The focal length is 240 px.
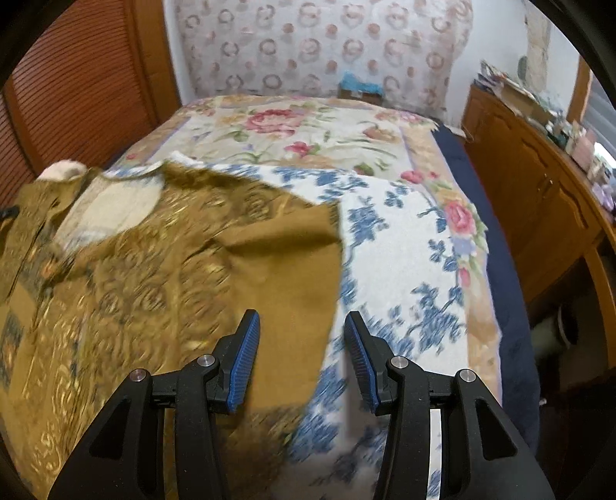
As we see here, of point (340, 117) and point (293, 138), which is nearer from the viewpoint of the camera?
point (293, 138)

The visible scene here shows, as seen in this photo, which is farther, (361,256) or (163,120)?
(163,120)

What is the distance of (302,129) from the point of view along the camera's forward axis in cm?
84.5

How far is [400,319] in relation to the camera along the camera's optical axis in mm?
128

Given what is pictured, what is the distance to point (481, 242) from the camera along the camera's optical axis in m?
0.502

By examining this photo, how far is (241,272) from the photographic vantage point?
0.443ft

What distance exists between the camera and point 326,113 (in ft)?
3.105

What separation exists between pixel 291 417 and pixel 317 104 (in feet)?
4.079

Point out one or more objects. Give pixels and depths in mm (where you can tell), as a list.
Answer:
- blue-flowered cloth (404, 269): 147 mm
- cluttered wooden dresser (539, 192)

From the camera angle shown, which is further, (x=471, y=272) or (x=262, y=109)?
(x=262, y=109)

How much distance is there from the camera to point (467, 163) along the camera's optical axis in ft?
2.429

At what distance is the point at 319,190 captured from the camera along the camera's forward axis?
19.1 cm

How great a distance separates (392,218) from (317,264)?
0.271ft

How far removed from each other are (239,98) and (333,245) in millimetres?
1345

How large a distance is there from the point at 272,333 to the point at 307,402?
0.132 ft

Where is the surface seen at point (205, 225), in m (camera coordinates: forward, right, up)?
(0.162, -0.070, 0.022)

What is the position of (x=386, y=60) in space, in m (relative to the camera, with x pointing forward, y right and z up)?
(1.225, 0.622, 1.432)

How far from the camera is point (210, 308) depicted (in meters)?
0.122
